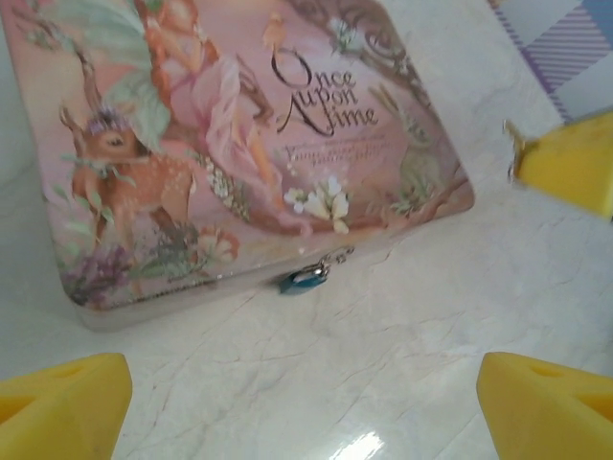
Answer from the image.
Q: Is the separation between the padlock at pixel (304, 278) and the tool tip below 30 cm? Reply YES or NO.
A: YES
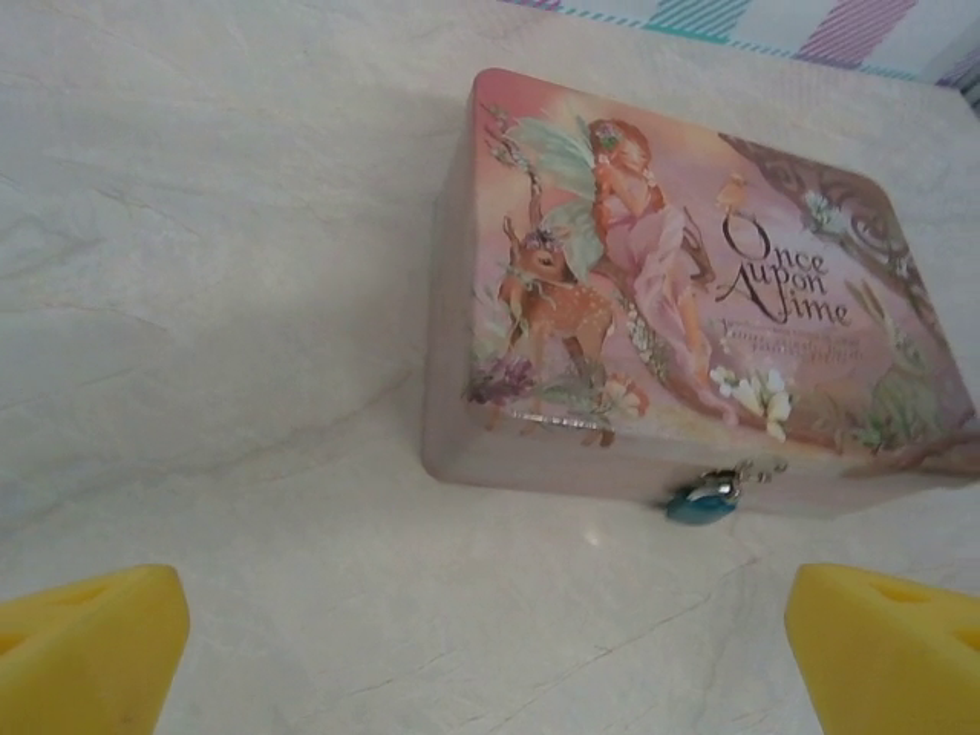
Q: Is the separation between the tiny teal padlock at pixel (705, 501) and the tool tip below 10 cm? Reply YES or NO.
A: NO
